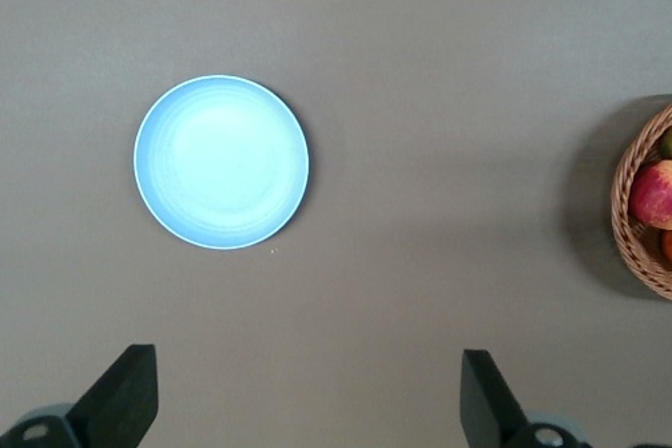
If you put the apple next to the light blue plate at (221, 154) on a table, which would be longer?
the light blue plate
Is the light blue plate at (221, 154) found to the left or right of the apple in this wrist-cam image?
left
